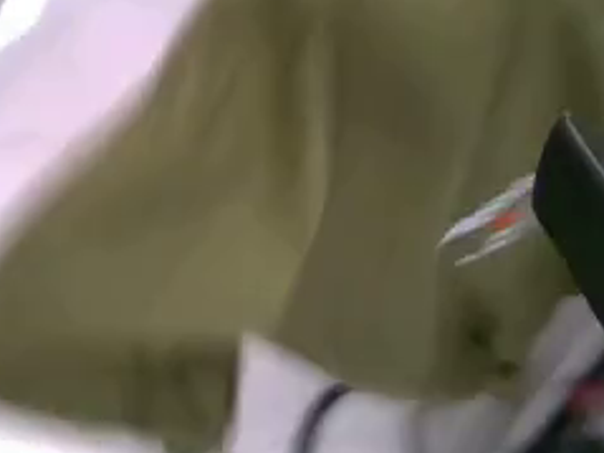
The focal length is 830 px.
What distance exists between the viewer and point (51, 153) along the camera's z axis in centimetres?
137.3

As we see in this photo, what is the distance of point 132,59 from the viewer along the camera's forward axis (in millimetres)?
1408

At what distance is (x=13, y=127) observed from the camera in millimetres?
1414

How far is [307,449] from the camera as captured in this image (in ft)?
3.673

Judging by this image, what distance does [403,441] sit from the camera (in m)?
1.086
